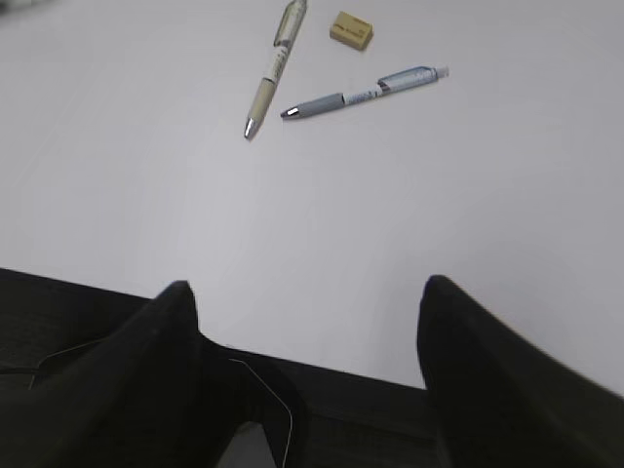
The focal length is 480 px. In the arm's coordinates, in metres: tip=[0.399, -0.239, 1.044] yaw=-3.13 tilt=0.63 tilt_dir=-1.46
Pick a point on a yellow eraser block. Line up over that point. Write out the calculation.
Yellow eraser block: at (349, 29)
Spot straight below the gripper: (327, 311)
Offset right in the picture ≈ 0.024 m
Offset up in the picture ≈ 0.233 m
Picture right, in the arm's axes = (cos(yaw), sin(yaw)) = (cos(-3.13), sin(-3.13)) = (-1.000, -0.012)
Picture up, in the arm's axes = (-sin(yaw), cos(yaw)) = (0.012, -1.000)
Move = offset right * picture right + offset up * picture up = 0.024 * (-1.000, -0.012) + 0.233 * (0.012, -1.000) = (-0.021, -0.233) m
Target = tip + move = (0.399, -0.239) + (-0.021, -0.233) = (0.378, -0.472) m
Length of the move = sqrt((-0.021)^2 + (-0.233)^2) = 0.234 m
Lined up to begin with (within 0.02 m)? 0.234 >= 0.02, so no
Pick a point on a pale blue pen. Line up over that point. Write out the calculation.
Pale blue pen: at (410, 78)
Spot straight below the gripper: (327, 311)
Offset right in the picture ≈ 0.073 m
Offset up in the picture ≈ 0.189 m
Picture right, in the arm's axes = (cos(yaw), sin(yaw)) = (cos(-3.13), sin(-3.13)) = (-1.000, -0.012)
Picture up, in the arm's axes = (-sin(yaw), cos(yaw)) = (0.012, -1.000)
Move = offset right * picture right + offset up * picture up = 0.073 * (-1.000, -0.012) + 0.189 * (0.012, -1.000) = (-0.071, -0.190) m
Target = tip + move = (0.399, -0.239) + (-0.071, -0.190) = (0.328, -0.429) m
Length of the move = sqrt((-0.071)^2 + (-0.190)^2) = 0.203 m
Lined up to begin with (within 0.02 m)? 0.203 >= 0.02, so no
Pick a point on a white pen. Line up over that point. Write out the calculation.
White pen: at (285, 41)
Spot straight below the gripper: (327, 311)
Offset right in the picture ≈ -0.030 m
Offset up in the picture ≈ 0.225 m
Picture right, in the arm's axes = (cos(yaw), sin(yaw)) = (cos(-3.13), sin(-3.13)) = (-1.000, -0.012)
Picture up, in the arm's axes = (-sin(yaw), cos(yaw)) = (0.012, -1.000)
Move = offset right * picture right + offset up * picture up = -0.030 * (-1.000, -0.012) + 0.225 * (0.012, -1.000) = (0.033, -0.225) m
Target = tip + move = (0.399, -0.239) + (0.033, -0.225) = (0.432, -0.464) m
Length of the move = sqrt(0.033^2 + (-0.225)^2) = 0.227 m
Lined up to begin with (within 0.02 m)? 0.227 >= 0.02, so no
